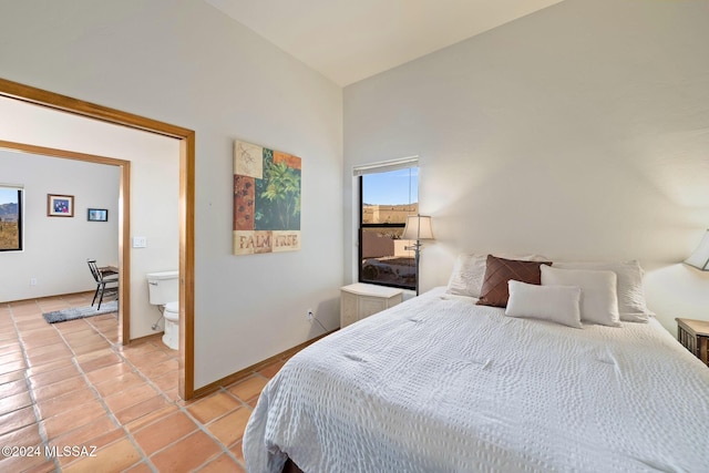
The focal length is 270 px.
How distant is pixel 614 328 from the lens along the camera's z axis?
5.26 ft

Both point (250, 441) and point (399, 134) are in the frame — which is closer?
point (250, 441)

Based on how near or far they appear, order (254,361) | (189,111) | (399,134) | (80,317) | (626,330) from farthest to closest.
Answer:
(80,317), (399,134), (254,361), (189,111), (626,330)

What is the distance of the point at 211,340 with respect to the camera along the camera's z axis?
7.17ft

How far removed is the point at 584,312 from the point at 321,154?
274cm

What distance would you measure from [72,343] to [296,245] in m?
2.70

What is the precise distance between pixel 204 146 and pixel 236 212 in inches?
22.0

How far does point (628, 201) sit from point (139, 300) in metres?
4.68

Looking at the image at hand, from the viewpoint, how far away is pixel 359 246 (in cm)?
347

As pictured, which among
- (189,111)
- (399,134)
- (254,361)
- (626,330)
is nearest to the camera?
(626,330)

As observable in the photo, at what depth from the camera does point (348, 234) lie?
346cm

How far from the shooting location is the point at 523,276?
1955 millimetres

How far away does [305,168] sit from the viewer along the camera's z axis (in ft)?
9.76

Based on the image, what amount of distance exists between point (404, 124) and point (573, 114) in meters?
1.46

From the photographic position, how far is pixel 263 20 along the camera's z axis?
231 cm

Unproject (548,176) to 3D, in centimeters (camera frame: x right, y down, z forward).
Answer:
(160, -49, 223)

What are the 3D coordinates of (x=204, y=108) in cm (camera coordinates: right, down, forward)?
(-117, -101, 212)

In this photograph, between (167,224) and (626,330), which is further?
(167,224)

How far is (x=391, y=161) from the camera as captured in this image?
3.06m

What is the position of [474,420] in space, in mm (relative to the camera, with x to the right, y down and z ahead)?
(358, 548, 810)

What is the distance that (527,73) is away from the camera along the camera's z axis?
2.31 metres

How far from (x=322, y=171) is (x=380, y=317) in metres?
2.03

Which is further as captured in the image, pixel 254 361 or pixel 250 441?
pixel 254 361
